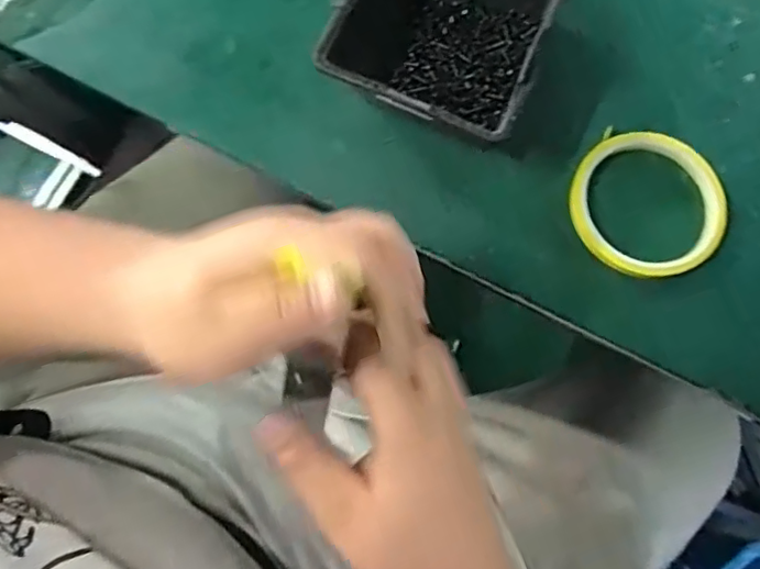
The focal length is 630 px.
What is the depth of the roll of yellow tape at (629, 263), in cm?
38.9
